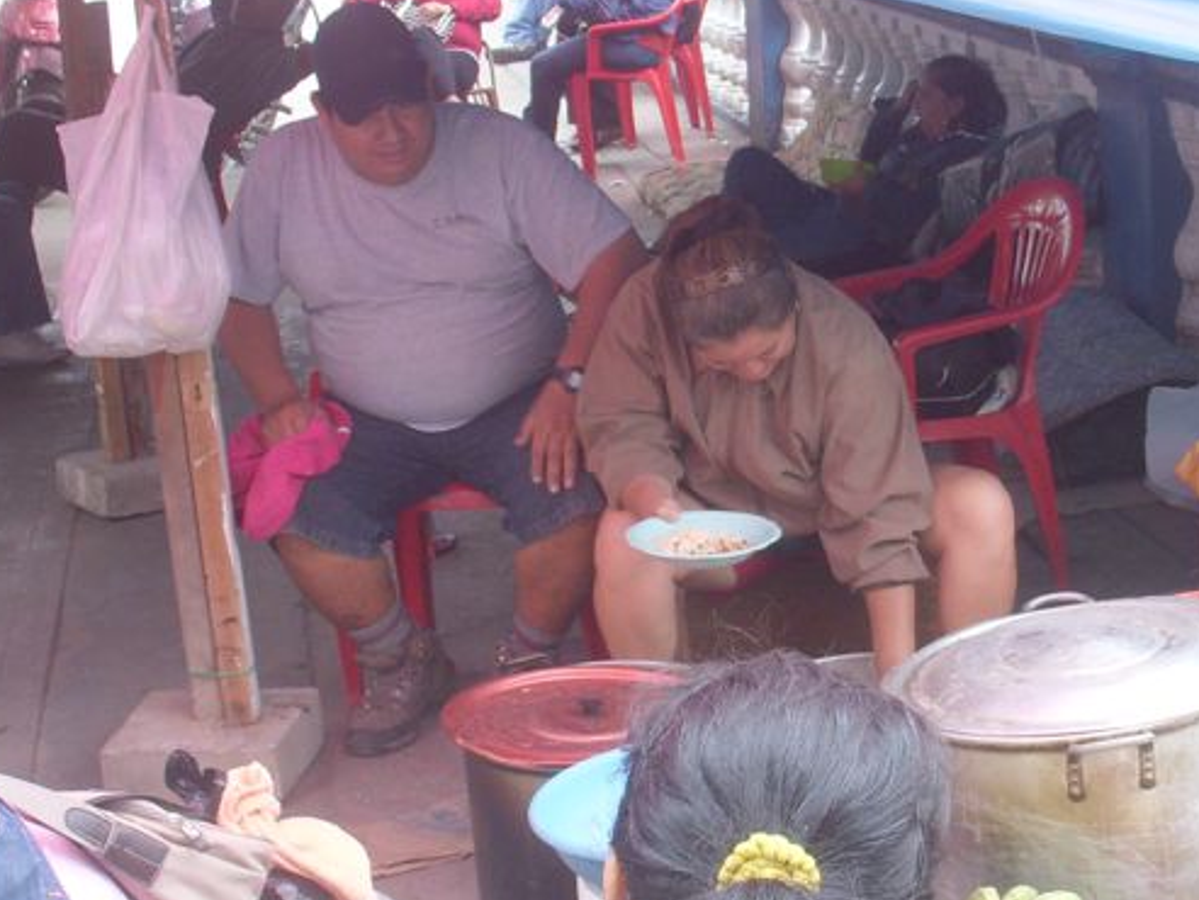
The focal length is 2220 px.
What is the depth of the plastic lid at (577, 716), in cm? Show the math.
Edge pixels: (442, 716), (683, 677)
Physical size ≈ 38.2 cm
Size in pixels = √((683 − 442)² + (716 − 677)²) = 244 px
Depth = focal length × physical size ÷ size in pixels = 2220 × 38.2 ÷ 244 = 347.6 cm
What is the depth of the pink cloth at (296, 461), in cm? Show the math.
Edge pixels: (338, 404), (238, 526)
Physical size ≈ 30.0 cm
Size in pixels = √((338 − 238)² + (526 − 404)²) = 158 px
Depth = focal length × physical size ÷ size in pixels = 2220 × 30.0 ÷ 158 = 421.5 cm
